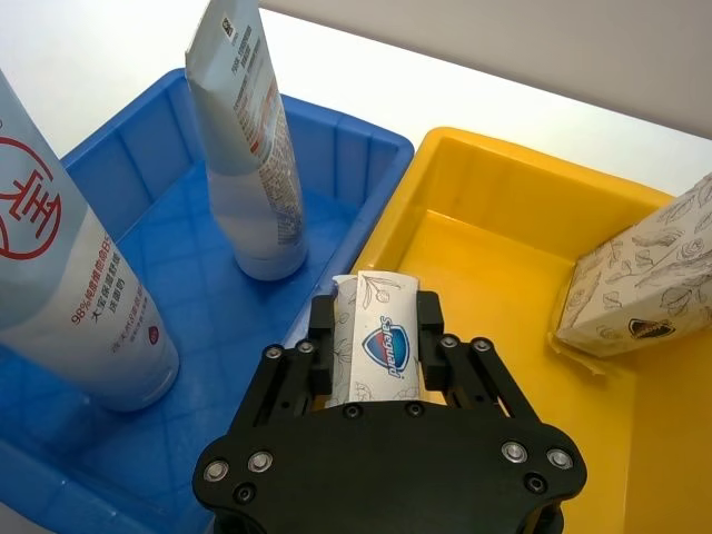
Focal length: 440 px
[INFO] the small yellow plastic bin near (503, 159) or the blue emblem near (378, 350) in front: blue emblem
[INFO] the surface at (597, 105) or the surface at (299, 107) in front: surface at (299, 107)
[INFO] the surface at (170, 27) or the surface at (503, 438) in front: surface at (503, 438)
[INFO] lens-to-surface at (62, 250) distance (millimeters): 144
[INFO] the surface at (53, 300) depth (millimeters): 141
